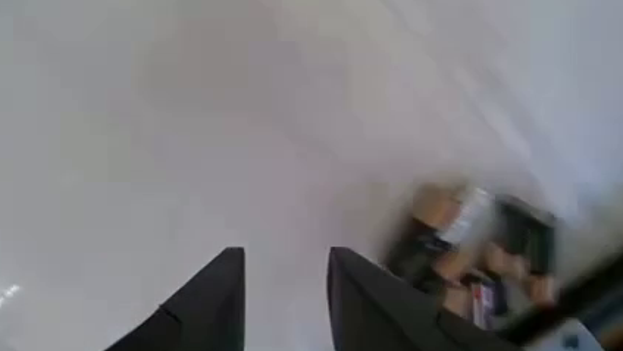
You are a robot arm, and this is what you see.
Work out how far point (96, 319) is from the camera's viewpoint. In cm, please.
25.0 cm
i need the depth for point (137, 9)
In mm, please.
204 mm
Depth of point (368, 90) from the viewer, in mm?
231 mm
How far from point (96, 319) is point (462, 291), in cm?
20.0 cm
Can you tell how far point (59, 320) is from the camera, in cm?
24.7 cm
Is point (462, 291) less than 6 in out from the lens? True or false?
false
